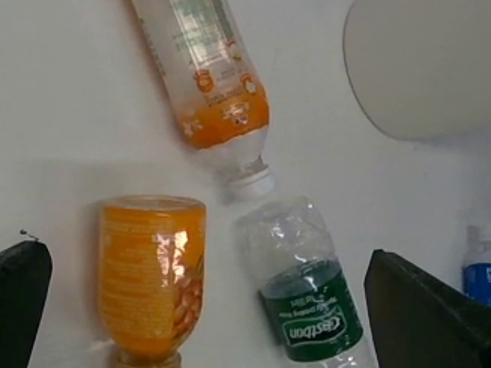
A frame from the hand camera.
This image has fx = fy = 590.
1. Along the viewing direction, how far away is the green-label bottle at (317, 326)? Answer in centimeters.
42.6 cm
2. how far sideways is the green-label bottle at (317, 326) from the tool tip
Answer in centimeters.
right by 6.9 cm
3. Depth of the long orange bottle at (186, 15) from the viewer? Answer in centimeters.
38.0 cm
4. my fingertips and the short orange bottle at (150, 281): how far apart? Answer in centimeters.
18.5 cm
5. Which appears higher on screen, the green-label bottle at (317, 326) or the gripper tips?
the gripper tips
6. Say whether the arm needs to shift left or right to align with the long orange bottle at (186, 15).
left
